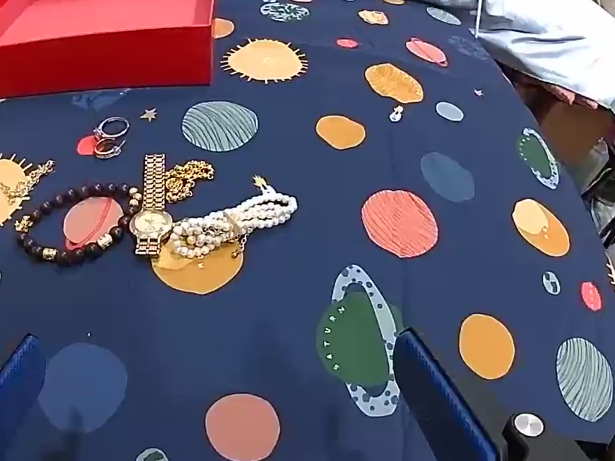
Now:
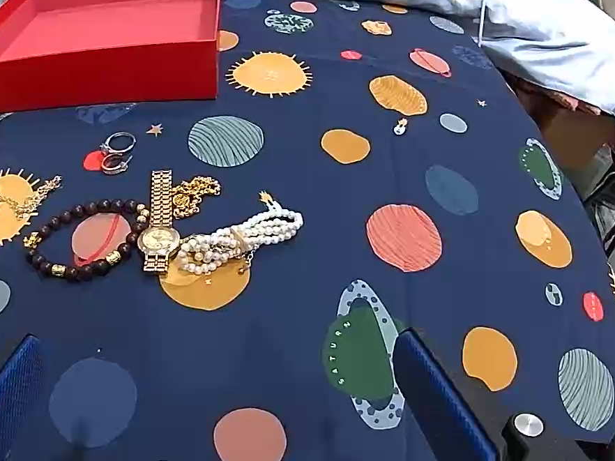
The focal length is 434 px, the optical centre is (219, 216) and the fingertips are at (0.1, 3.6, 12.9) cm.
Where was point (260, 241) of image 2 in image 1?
[254, 225]
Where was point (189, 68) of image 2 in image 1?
[183, 54]
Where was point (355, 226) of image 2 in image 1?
[350, 211]
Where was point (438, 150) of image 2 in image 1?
[434, 138]
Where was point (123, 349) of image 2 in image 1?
[114, 333]
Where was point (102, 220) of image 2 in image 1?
[94, 204]
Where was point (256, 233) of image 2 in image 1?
[249, 216]
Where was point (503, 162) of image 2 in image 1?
[499, 150]
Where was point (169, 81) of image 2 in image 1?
[164, 67]
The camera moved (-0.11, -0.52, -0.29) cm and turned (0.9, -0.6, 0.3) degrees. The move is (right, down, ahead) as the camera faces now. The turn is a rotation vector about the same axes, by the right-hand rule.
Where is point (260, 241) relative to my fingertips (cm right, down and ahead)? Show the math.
Same point in image 1: (254, 225)
Lens distortion: small
With the camera's turn undone = (254, 225) rotated by (-0.9, 0.6, -0.3) degrees = (259, 232)
Parallax in y = 232 − 241 = -9 px, too small to triangulate
Depth by eye ≈ 22.5 cm
Right of the camera = (x − centre x) × depth / focal length = (260 − 219) × 22.5 / 434 = 2.1 cm
Down from the camera = (y − centre y) × depth / focal length = (241 − 216) × 22.5 / 434 = 1.3 cm
From the fingertips = (right, down, depth) − fingertips = (2.1, 1.3, 22.5) − (0.1, 3.6, 12.9) = (2.0, -2.3, 9.6) cm
Between the fingers? no
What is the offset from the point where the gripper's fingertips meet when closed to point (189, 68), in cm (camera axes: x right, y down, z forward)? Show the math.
Same point in image 1: (183, 54)
Lens distortion: small
With the camera's turn undone = (183, 54) rotated by (-0.9, 0.6, -0.3) degrees = (187, 62)
Parallax in y = 62 − 68 = -6 px, too small to triangulate
Depth by eye ≈ 29.8 cm
Right of the camera ≈ -2.2 cm
Down from the camera ≈ -10.6 cm
From the fingertips = (right, down, depth) − fingertips = (-2.2, -10.6, 29.8) − (0.1, 3.6, 12.9) = (-2.3, -14.2, 16.9) cm
Between the fingers? no
